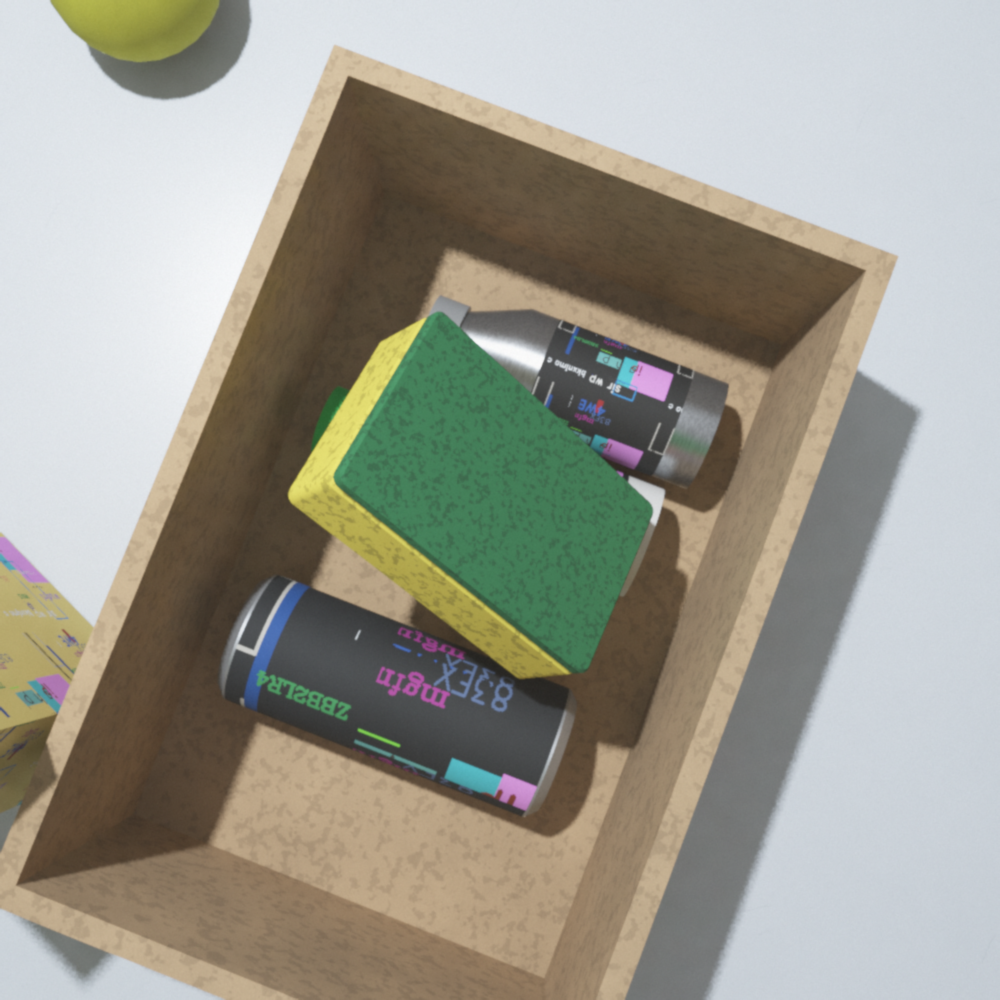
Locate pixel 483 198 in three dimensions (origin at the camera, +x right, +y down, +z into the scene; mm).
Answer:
(-7, -119, 458)

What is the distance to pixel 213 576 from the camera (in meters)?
0.464

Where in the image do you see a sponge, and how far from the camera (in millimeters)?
(476, 500), 371 millimeters

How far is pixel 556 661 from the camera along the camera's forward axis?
0.388m

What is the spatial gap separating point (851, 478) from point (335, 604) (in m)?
0.224

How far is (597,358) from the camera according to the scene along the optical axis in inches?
17.83

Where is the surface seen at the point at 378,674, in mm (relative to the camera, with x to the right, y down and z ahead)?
(-46, 66, 436)

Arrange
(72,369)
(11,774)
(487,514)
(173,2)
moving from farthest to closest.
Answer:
(72,369)
(173,2)
(11,774)
(487,514)

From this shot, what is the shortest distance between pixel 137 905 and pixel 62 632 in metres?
0.118

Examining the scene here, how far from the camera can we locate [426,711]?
17.08 inches

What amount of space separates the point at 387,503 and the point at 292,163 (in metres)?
0.123

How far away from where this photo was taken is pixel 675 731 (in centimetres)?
40.2

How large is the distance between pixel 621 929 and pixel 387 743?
0.384 feet

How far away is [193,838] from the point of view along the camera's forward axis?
48.2 centimetres

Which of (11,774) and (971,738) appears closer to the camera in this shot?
(11,774)

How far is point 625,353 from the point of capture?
1.502 ft

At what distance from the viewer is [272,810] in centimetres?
48.3

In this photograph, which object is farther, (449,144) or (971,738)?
(971,738)

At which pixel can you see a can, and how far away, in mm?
(396,694), 434 mm
